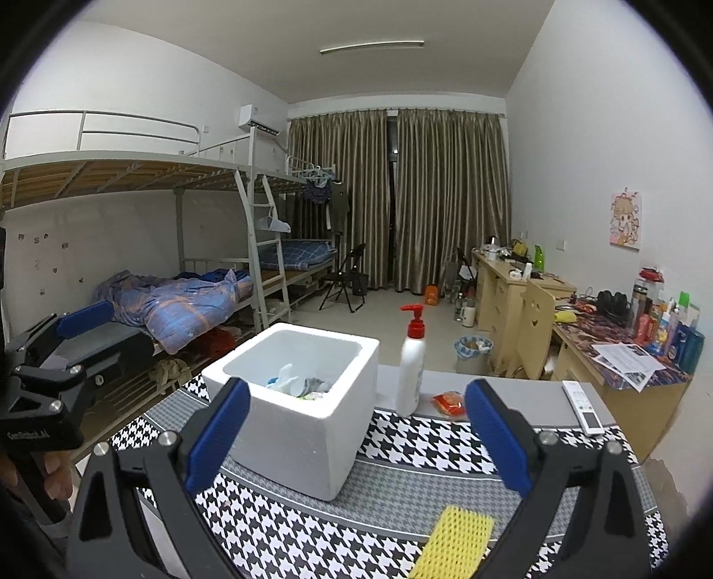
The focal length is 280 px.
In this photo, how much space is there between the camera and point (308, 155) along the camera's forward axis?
3.81m

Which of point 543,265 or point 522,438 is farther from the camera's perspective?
point 543,265

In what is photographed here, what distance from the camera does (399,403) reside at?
0.45 meters

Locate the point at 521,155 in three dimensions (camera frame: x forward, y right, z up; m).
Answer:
(2.560, 2.037, 1.828)

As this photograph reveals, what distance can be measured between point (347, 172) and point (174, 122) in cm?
294.5

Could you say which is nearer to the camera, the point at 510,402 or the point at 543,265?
the point at 510,402

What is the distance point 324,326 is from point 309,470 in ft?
8.25

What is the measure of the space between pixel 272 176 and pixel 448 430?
8.043ft

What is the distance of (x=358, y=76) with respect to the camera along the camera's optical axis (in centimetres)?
280.2

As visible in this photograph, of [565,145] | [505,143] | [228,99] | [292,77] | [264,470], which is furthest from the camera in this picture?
[505,143]

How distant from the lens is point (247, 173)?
6.039 ft

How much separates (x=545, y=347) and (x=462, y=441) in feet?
2.68

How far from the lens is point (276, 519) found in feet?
0.81

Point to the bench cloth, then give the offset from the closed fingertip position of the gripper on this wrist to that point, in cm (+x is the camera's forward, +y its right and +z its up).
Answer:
[401, 485], offset (18.0, 6.0, -21.2)

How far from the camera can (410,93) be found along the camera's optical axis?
3137 millimetres

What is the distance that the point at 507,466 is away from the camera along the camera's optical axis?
0.222 ft

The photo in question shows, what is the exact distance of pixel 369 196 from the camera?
3750 millimetres

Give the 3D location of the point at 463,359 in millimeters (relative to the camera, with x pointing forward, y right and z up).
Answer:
(1738, 728, -382)
